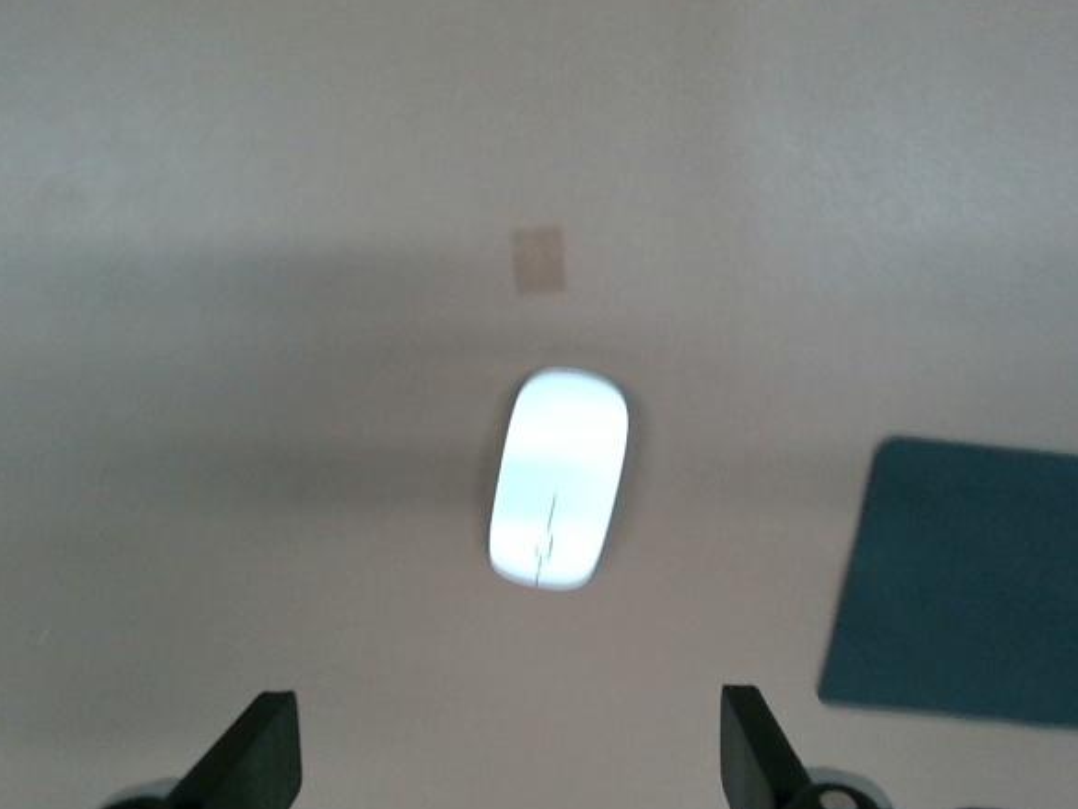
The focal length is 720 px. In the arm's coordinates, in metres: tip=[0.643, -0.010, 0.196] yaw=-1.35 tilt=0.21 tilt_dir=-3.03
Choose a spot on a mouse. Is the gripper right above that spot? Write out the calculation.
Mouse: pixel (562, 459)
Going straight down, the gripper lands at: (546, 440)
Error right in the picture: about 0.008 m
Error up in the picture: about -0.009 m
Picture right, in the arm's axes = (cos(yaw), sin(yaw)) = (cos(-1.35), sin(-1.35)) = (0.219, -0.976)
Picture up, in the arm's axes = (-sin(yaw), cos(yaw)) = (0.976, 0.219)
Move = error right * picture right + error up * picture up = 0.008 * (0.219, -0.976) + (-0.009) * (0.976, 0.219) = (-0.007, -0.010) m
Goal = tip + move = (0.643, -0.010) + (-0.007, -0.010) = (0.636, -0.020) m
Distance to move = sqrt((-0.007)^2 + (-0.010)^2) = 0.012 m
Lined up (within 0.02 m)? 0.012 < 0.02, so yes
